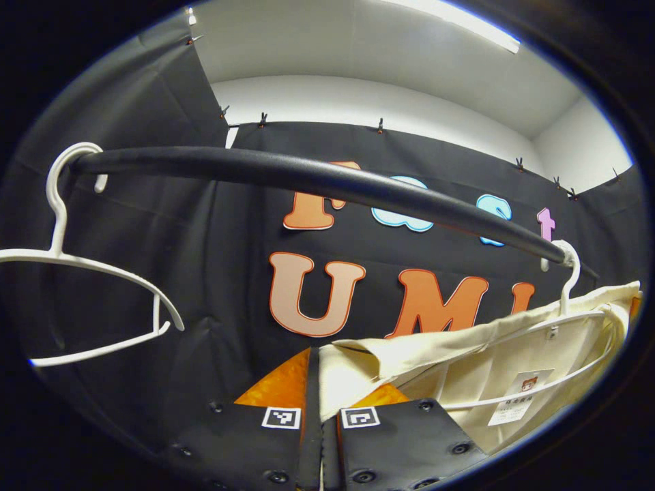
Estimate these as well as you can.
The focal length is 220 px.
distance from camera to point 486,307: 562 mm.
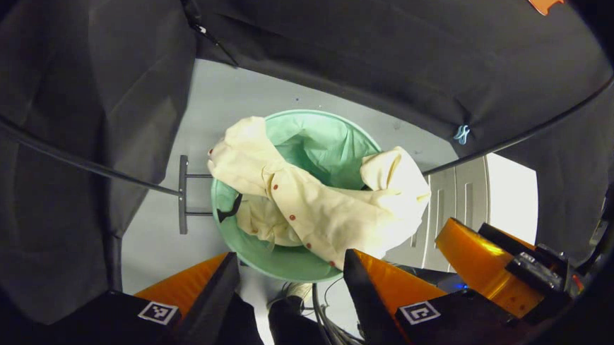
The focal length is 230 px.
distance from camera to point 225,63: 810 mm.
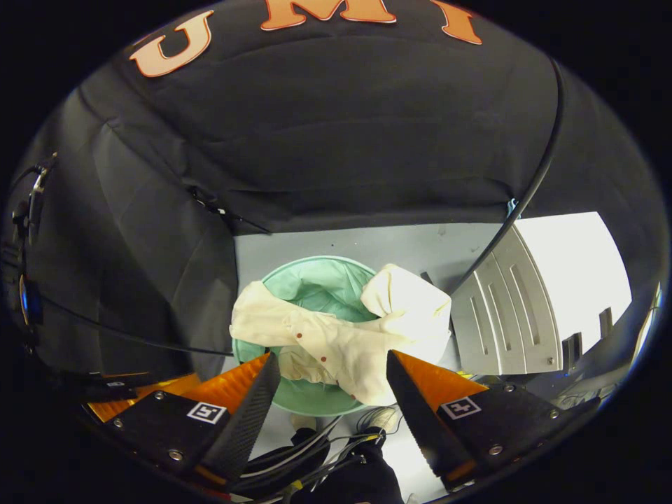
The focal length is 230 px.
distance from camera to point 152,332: 541 mm.
